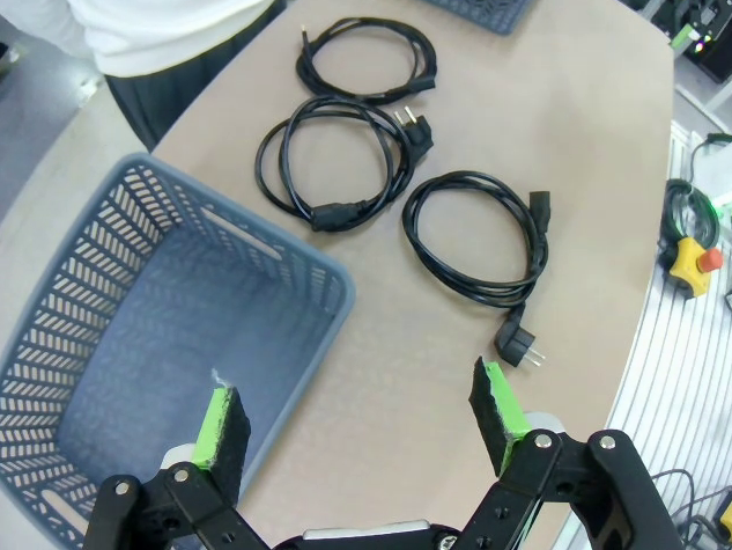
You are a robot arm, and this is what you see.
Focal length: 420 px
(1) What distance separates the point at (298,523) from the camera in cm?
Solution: The picture puts the point at (298,523) at a depth of 34.4 cm.
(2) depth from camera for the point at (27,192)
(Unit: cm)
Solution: From where the picture was taken, the point at (27,192) is about 122.9 cm away.
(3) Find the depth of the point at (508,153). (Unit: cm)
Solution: The scene depth at the point at (508,153) is 47.1 cm.
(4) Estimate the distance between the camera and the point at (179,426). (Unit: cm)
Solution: The picture puts the point at (179,426) at a depth of 35.7 cm.
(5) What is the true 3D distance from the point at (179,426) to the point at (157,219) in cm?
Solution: The straight-line distance between the point at (179,426) and the point at (157,219) is 20.2 cm.
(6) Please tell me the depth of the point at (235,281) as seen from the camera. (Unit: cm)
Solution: The distance from the camera to the point at (235,281) is 40.0 cm.
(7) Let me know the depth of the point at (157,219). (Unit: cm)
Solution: From where the picture was taken, the point at (157,219) is about 37.5 cm away.
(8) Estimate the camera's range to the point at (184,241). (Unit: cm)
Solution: Looking through the camera, the point at (184,241) is about 40.7 cm away.
